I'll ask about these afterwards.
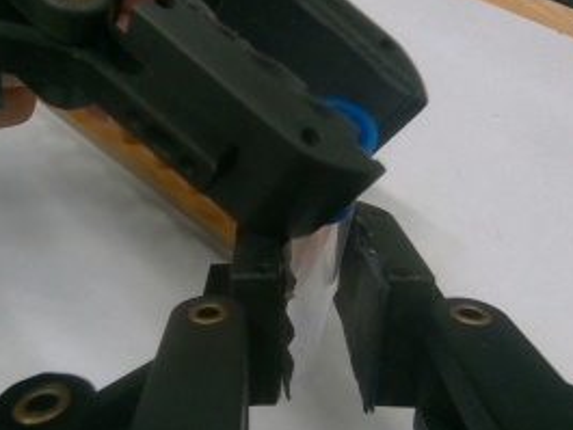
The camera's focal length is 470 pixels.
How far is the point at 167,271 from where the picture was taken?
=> ~0.251 metres.
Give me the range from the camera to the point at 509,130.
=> ~0.339 metres.
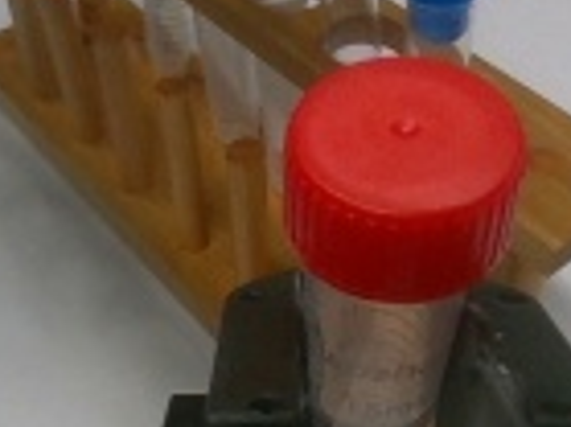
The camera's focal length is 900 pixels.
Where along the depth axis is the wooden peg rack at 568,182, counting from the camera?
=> ~0.189 metres.
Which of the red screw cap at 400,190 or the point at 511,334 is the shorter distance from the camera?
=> The red screw cap at 400,190.
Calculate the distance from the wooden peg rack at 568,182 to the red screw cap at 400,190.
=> ~0.136 metres.
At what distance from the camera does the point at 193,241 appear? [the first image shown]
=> ~0.264 metres.
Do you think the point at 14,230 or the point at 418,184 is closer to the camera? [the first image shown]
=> The point at 14,230.
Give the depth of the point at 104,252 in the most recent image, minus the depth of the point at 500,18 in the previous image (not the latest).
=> -0.149 metres.
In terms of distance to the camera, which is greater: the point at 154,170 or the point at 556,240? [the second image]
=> The point at 154,170.
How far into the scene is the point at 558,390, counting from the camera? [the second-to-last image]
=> ~0.054 metres.
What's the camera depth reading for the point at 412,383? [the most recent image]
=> ~0.084 metres.
